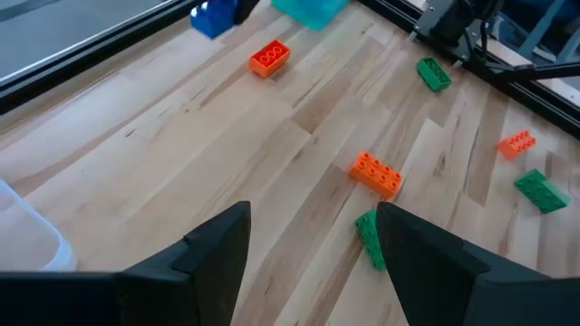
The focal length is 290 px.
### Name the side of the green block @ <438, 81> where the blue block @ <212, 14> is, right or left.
Left.

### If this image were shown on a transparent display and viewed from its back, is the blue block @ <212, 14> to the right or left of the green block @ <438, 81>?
Right.

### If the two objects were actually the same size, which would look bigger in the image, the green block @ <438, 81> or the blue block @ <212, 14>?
The blue block.

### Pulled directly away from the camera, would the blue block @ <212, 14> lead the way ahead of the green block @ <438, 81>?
No.

